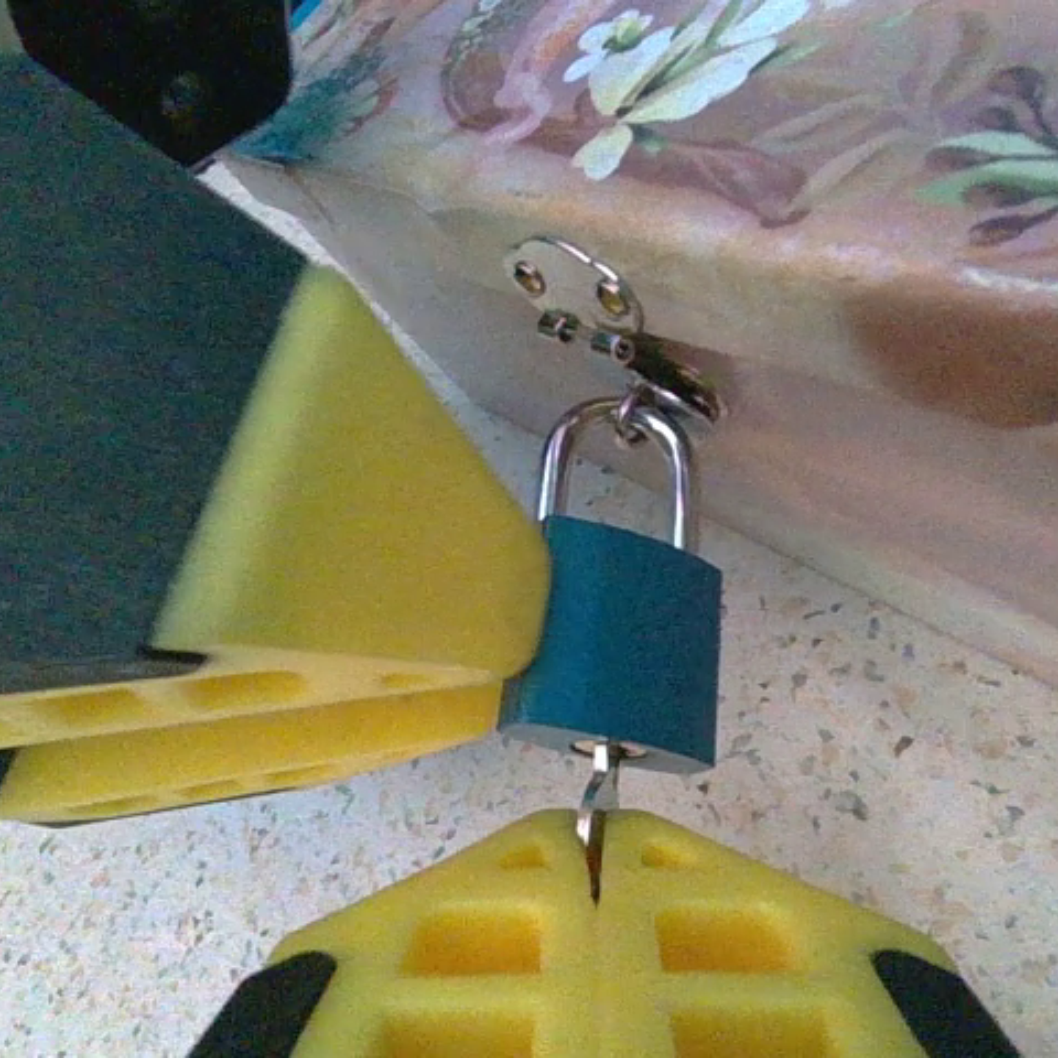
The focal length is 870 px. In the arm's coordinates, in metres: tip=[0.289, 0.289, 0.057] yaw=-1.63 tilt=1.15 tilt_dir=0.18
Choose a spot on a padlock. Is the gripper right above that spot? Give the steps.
Padlock: pixel (624, 662)
Where the gripper would land: (600, 858)
Offset right in the picture ≈ 0.010 m
Offset up in the picture ≈ 0.016 m
Picture right, in the arm's axes = (cos(yaw), sin(yaw)) = (cos(-1.63), sin(-1.63)) = (-0.059, -0.998)
Picture up, in the arm's axes = (-sin(yaw), cos(yaw)) = (0.998, -0.059)
Move = offset right × picture right + offset up × picture up = 0.010 × (-0.059, -0.998) + 0.016 × (0.998, -0.059) = (0.015, -0.011) m
Goal = tip + move = (0.289, 0.289) + (0.015, -0.011) = (0.304, 0.278) m
Length of the move = √(0.015² + (-0.011)²) = 0.019 m
Lined up (within 0.02 m)? 0.019 < 0.02, so yes
